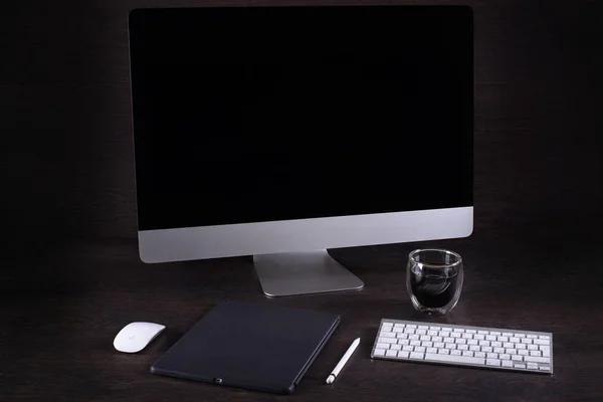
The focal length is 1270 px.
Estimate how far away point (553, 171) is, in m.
2.605
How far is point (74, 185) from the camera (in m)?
2.558
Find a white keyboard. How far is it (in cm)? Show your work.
Position in the image: (463, 346)
Edge pixels: (375, 338), (552, 354)
Size in the image = √((552 − 375)² + (354 − 338)²) = 178 px
Actual size ≈ 27.6 cm
Distance = focal length × actual size ÷ size in the image = 1270 × 27.6 ÷ 178 = 196.9 cm
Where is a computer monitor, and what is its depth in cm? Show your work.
Position in the image: (300, 135)
Edge pixels: (135, 147), (472, 123)
Size in the image = √((472 − 135)² + (147 − 123)²) = 338 px
Actual size ≈ 58.8 cm
Distance = focal length × actual size ÷ size in the image = 1270 × 58.8 ÷ 338 = 220.9 cm
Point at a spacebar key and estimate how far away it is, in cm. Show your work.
Position in the image: (453, 359)
Edge pixels: (425, 356), (484, 361)
Size in the image = √((484 − 425)² + (361 − 356)²) = 59 px
Actual size ≈ 9.1 cm
Distance = focal length × actual size ÷ size in the image = 1270 × 9.1 ÷ 59 = 195.9 cm
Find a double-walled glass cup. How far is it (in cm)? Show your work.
Position in the image: (434, 279)
Edge pixels: (432, 248), (436, 315)
Size in the image = √((436 − 432)² + (315 − 248)²) = 67 px
Actual size ≈ 11.1 cm
Distance = focal length × actual size ÷ size in the image = 1270 × 11.1 ÷ 67 = 210.4 cm
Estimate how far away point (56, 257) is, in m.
2.449
